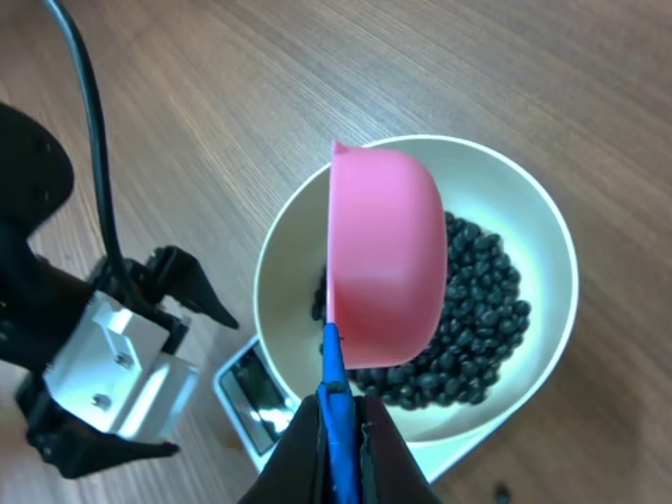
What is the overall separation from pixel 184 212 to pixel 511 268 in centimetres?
30.5

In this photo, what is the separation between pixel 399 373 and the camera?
26.4 centimetres

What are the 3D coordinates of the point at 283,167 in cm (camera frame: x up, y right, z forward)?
(7.7, -4.8, 41.6)

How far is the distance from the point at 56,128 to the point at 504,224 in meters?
0.540

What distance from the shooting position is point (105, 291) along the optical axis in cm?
25.2

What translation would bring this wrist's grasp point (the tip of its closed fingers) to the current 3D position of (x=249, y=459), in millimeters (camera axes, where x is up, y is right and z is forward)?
(-117, -64, 236)

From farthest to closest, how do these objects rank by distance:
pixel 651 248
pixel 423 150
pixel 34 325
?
pixel 651 248 → pixel 423 150 → pixel 34 325

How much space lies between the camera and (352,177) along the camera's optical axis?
13.2 centimetres

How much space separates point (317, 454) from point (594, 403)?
0.268 meters

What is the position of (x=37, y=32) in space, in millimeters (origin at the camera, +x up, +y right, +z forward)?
(313, -427, 649)

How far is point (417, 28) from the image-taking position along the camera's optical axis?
423 millimetres

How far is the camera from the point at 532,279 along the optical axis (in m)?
0.255

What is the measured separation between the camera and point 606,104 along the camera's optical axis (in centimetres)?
33.6

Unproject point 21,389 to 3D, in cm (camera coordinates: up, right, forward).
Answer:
(-8.2, -18.7, 27.1)

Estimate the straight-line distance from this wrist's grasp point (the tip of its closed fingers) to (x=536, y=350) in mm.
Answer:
174

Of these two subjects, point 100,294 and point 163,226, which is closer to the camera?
point 100,294

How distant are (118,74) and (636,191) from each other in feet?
1.833

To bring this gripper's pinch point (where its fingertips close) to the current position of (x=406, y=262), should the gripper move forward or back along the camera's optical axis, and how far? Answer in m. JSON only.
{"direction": "forward", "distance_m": 0.031}

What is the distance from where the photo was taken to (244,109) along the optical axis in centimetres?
45.8

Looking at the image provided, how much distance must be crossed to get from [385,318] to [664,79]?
1.110 feet

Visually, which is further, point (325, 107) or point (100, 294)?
point (325, 107)

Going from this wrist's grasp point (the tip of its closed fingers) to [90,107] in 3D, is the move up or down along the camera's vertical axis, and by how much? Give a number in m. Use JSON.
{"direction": "up", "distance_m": 0.088}

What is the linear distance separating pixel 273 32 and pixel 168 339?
0.383 m

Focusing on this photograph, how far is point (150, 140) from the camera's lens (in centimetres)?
48.9

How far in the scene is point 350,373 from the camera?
0.917 ft

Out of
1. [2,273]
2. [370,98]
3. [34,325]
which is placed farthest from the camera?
[370,98]

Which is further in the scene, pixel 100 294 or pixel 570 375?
pixel 570 375
